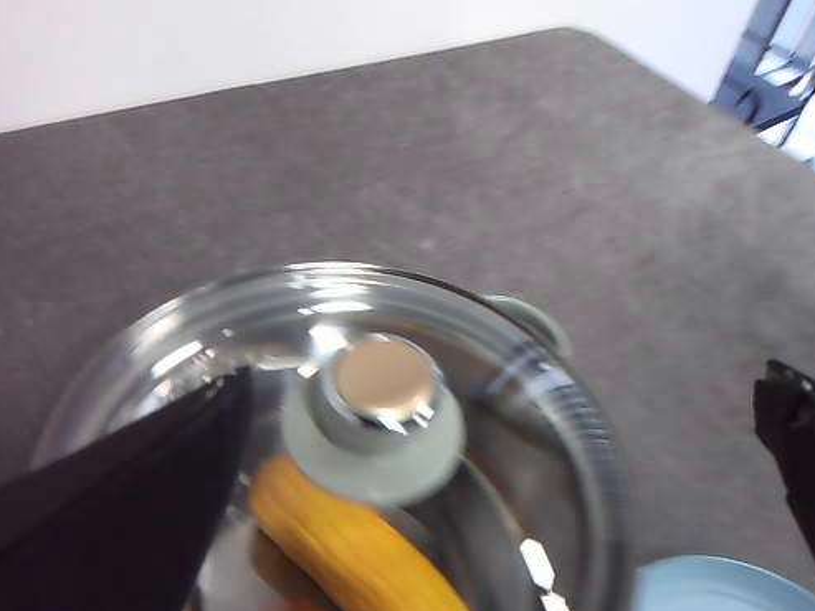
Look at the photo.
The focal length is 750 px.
* **the lid seen at (420, 402) alignment move from the gripper axis:** Left by 1.3 inches, then down by 3.4 inches.
* **hand-cam up/down offset from the gripper's centerline to the plate seen at (688, 592):** Down by 11.2 inches.
* **side offset from the jaws to the plate seen at (688, 592):** Right by 4.2 inches.
